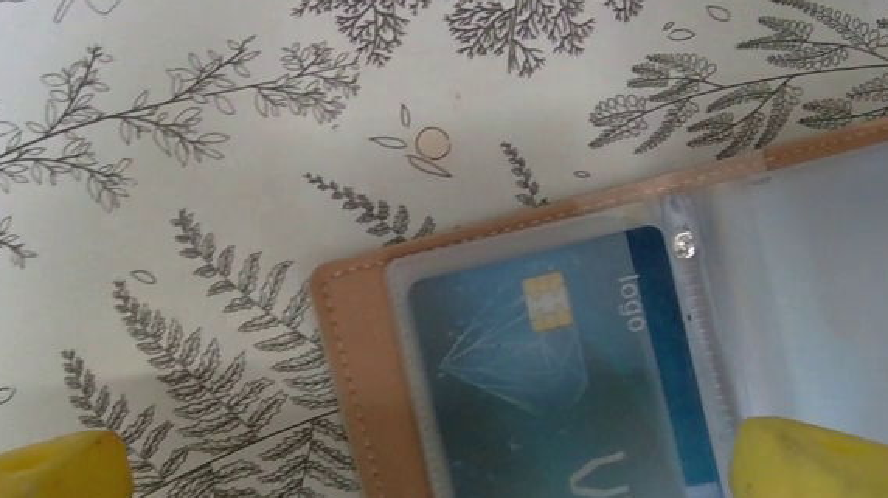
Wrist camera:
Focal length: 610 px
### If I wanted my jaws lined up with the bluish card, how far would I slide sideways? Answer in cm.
Right: 2.9 cm

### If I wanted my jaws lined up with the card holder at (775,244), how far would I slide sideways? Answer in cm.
Right: 7.9 cm

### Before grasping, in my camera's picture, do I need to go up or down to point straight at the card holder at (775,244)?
Up

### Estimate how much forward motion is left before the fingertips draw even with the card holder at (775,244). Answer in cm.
5.2 cm

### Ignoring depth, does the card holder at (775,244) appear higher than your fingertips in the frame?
Yes

